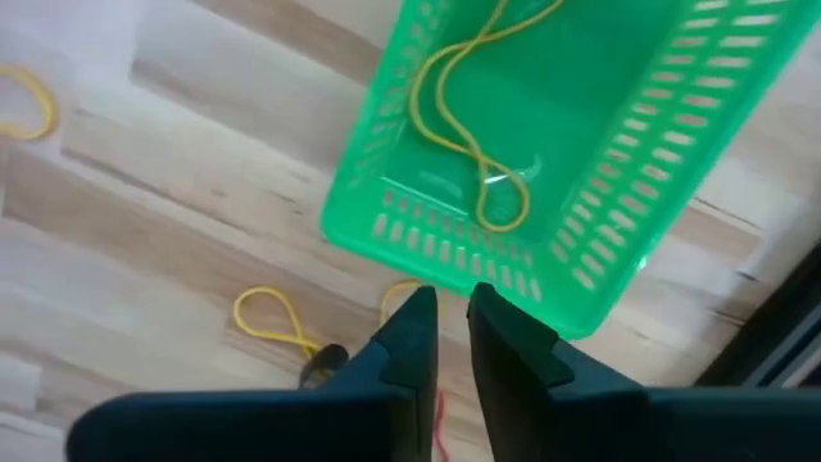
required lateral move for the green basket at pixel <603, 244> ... right
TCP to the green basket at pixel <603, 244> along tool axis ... 6.0 centimeters
